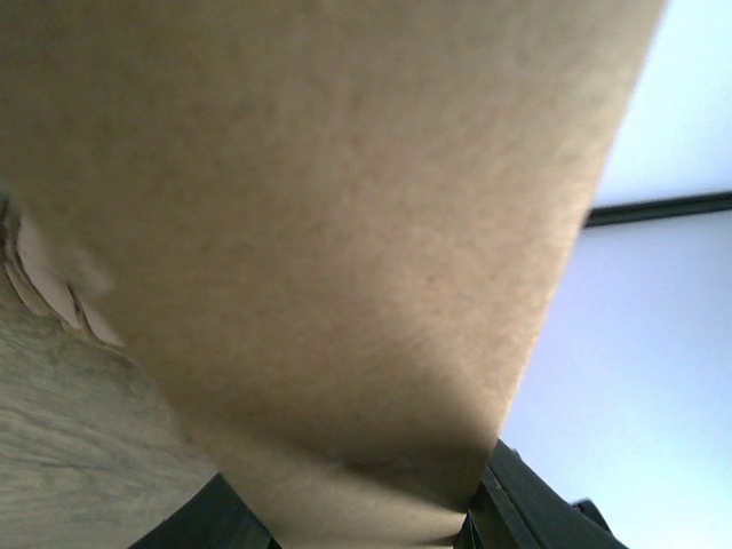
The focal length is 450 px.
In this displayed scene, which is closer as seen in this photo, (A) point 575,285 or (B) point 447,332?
(B) point 447,332

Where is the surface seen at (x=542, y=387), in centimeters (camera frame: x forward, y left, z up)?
(75.7, -29.2, -18.4)

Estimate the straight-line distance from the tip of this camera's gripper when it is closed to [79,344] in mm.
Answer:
378

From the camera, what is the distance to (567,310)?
807mm

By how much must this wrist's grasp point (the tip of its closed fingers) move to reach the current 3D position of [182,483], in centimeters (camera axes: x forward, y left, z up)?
(41.0, 21.5, -19.8)

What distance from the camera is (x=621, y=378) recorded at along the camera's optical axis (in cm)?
74.1

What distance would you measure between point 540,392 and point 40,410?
68.8 cm

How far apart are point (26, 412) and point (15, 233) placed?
0.129m

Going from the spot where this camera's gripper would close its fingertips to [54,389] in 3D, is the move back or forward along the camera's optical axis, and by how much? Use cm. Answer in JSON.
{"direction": "forward", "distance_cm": 25.2}

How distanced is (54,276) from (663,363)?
0.846m

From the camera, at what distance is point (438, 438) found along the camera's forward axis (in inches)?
2.51

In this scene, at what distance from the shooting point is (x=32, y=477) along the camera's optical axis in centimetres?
31.9

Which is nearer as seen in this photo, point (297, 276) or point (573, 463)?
point (297, 276)

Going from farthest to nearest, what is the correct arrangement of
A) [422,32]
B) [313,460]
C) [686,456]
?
[686,456]
[313,460]
[422,32]

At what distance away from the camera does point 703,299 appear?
2.528ft

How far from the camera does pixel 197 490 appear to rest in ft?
1.751

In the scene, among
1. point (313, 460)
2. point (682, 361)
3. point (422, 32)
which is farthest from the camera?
point (682, 361)

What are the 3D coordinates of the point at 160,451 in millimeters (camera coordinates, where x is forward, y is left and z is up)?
(471, 223, -183)

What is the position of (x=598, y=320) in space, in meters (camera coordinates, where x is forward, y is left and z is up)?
(0.790, -0.404, -0.075)

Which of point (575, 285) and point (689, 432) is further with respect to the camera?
point (575, 285)

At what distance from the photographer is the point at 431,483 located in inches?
2.72

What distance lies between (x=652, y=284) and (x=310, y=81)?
91.6cm

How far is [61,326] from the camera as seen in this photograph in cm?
36.1

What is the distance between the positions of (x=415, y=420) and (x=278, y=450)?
19 millimetres

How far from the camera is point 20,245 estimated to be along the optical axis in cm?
31.5

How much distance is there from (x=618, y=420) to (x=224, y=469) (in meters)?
0.801

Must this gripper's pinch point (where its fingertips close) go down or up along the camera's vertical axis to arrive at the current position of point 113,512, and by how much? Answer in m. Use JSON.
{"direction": "down", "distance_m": 0.173}
